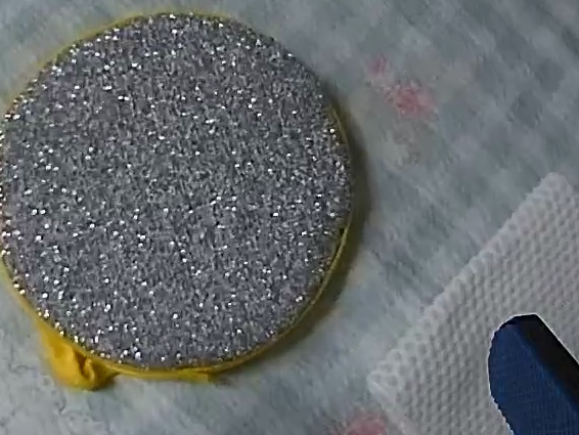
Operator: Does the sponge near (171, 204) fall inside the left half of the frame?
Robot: yes
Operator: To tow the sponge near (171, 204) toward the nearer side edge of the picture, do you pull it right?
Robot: no
